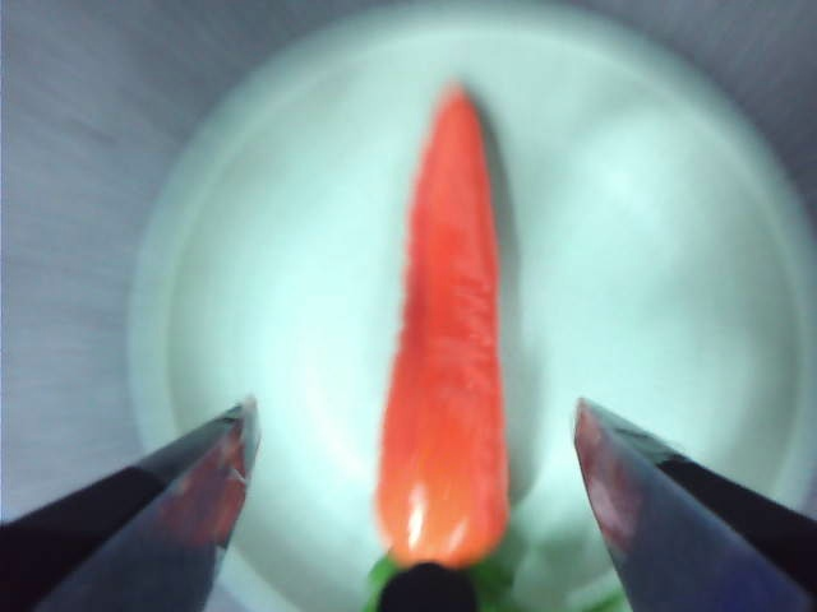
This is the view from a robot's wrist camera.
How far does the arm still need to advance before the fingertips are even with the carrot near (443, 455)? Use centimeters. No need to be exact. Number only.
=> 2
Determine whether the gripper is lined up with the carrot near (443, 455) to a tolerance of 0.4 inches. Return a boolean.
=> False
